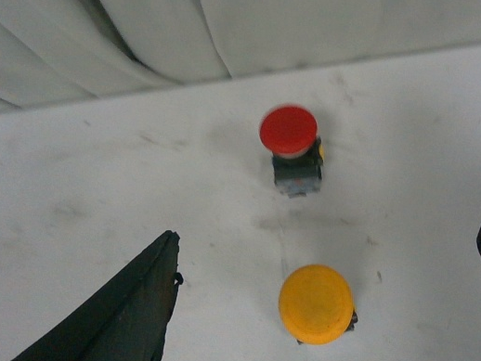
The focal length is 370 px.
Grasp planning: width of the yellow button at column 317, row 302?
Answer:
Close to 3.8 cm.
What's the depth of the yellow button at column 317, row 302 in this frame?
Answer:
18.4 cm, roughly.
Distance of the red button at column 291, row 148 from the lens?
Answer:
About 23.5 cm.
